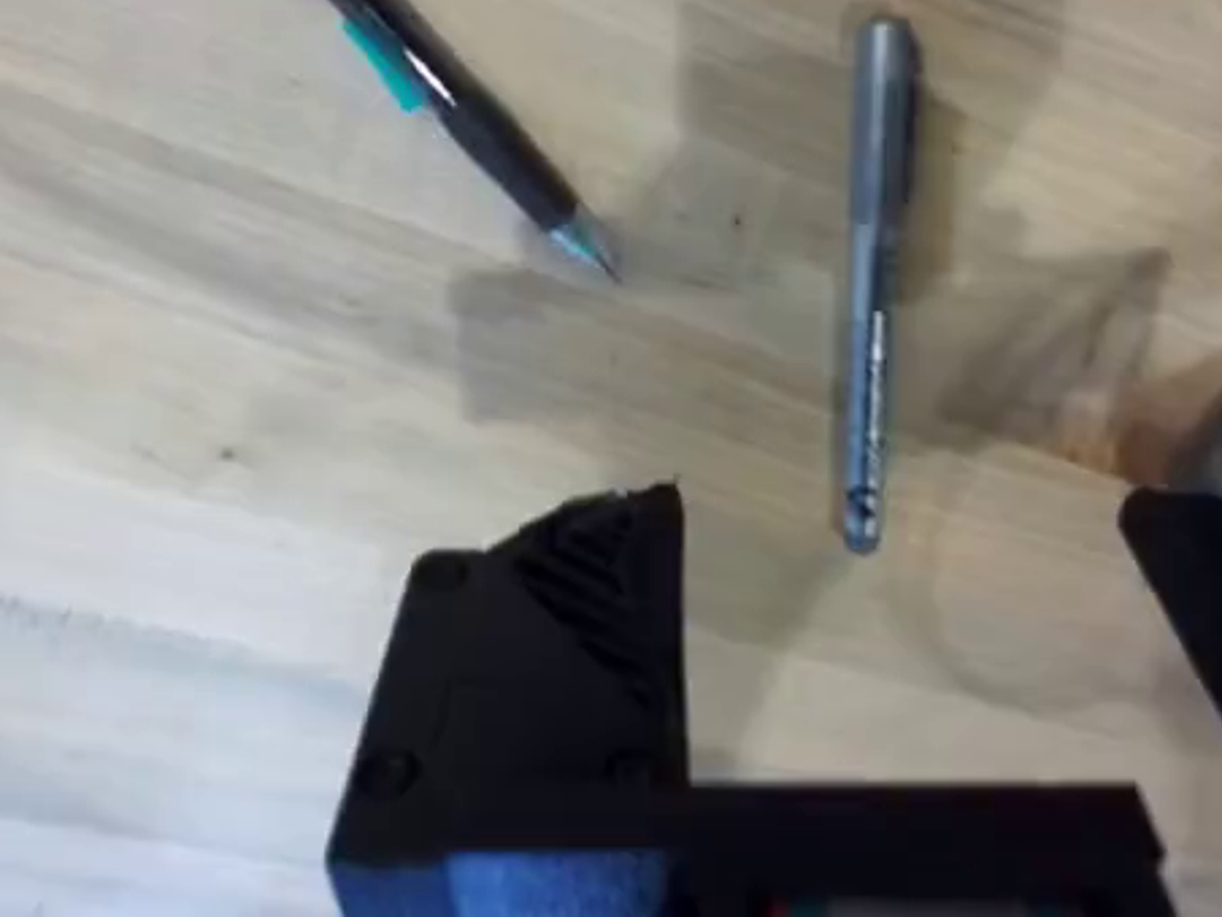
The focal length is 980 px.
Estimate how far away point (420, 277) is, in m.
0.239
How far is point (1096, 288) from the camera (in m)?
0.260
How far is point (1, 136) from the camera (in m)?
0.214
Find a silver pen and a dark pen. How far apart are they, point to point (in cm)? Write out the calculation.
Silver pen: at (888, 50), depth ≈ 21.7 cm
Dark pen: at (396, 36), depth ≈ 20.8 cm
Gap across the image ≈ 10.6 cm
Depth gap = 21.7 - 20.8 = 0.9 cm
Total distance = √(gap across the image² + depth gap²) = √(10.6² + 0.9²) = 10.6 cm
